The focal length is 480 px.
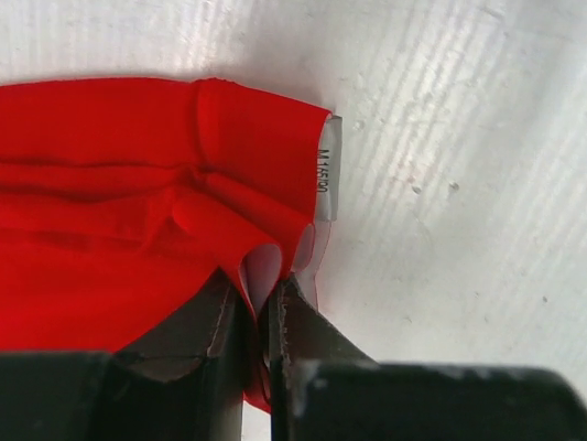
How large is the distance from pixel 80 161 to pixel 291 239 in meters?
0.066

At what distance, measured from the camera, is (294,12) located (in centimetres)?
12.3

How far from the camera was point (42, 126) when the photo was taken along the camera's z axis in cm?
13.2

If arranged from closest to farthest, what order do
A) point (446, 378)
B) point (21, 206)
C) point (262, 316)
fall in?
point (446, 378), point (262, 316), point (21, 206)

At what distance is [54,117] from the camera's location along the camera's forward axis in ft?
0.428

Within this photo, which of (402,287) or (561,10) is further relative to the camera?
(402,287)

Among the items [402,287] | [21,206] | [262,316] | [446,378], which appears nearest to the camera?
[446,378]

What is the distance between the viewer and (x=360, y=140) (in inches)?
5.43

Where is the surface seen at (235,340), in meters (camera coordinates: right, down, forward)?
(-0.011, 0.023, 0.092)

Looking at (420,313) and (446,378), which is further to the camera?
(420,313)

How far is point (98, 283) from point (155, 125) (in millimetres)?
55

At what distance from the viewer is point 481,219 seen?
0.487 ft

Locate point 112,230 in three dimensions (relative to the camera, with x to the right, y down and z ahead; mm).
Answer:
(-53, 3, 138)

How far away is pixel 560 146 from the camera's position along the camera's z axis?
5.37 inches

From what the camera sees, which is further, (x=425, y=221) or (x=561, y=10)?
(x=425, y=221)

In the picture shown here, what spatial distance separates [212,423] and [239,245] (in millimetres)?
56

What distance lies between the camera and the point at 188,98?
0.128m

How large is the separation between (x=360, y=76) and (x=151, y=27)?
2.28 inches

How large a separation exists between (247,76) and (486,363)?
13.1 centimetres

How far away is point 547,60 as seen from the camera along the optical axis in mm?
126

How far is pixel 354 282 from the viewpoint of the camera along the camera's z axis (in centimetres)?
16.1

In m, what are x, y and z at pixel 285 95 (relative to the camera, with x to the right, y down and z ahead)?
(-0.002, -0.035, 0.133)

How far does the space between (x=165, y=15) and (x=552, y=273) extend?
14.1 centimetres
